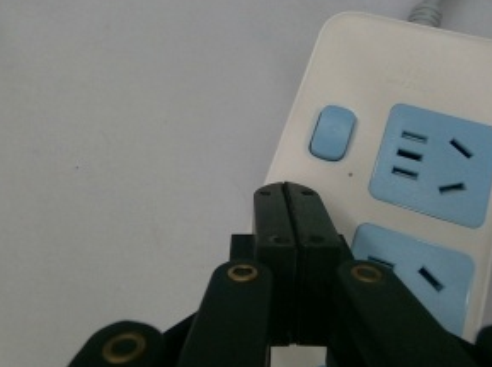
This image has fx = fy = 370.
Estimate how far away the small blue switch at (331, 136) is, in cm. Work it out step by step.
Actual span ≈ 1.9 cm
Edge pixels: (324, 159), (341, 107)
Apparent span = √((341 - 324)² + (159 - 107)²) = 55 px
Depth = focal length × actual span / apparent span = 370 × 1.9 / 55 = 12.8 cm
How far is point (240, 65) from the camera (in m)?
0.166
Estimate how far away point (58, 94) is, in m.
0.174
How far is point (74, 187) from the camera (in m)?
0.158
